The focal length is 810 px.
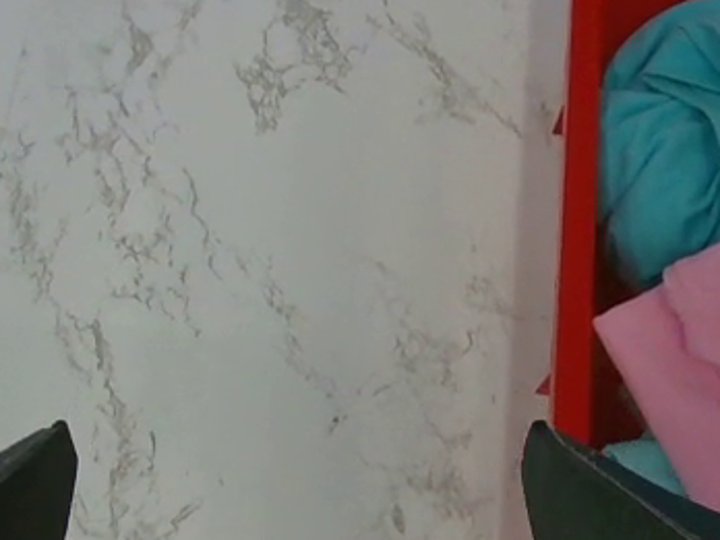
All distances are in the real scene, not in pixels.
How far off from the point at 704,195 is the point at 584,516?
0.940 feet

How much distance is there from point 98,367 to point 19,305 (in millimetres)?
58

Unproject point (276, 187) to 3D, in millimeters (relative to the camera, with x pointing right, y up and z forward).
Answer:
(-46, 45, 447)

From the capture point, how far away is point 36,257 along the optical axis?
43.1 cm

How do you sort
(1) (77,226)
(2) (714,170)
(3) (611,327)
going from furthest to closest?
(1) (77,226) > (2) (714,170) > (3) (611,327)

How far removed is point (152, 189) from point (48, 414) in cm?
13.5

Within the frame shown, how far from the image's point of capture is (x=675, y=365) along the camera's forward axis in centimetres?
31.9

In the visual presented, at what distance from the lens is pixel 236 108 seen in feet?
1.529

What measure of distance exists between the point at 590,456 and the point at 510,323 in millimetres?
293

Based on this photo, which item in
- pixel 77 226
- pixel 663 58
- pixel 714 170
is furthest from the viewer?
pixel 77 226

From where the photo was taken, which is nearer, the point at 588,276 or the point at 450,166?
the point at 588,276

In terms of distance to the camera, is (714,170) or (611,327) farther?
(714,170)

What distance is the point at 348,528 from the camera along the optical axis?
37.8 cm

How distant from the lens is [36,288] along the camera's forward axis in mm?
424

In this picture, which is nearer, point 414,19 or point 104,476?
point 104,476

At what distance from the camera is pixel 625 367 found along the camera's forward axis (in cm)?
32.7

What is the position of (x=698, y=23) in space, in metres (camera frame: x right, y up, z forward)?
(0.157, 0.114, 0.398)

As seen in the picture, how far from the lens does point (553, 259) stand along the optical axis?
0.431 m

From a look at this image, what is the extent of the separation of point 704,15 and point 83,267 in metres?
0.334

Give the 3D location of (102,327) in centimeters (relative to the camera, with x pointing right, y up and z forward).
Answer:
(-13.5, -3.1, 41.6)

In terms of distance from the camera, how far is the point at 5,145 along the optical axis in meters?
0.457

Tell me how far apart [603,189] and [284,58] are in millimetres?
200

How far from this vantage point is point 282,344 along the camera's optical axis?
41.3 cm
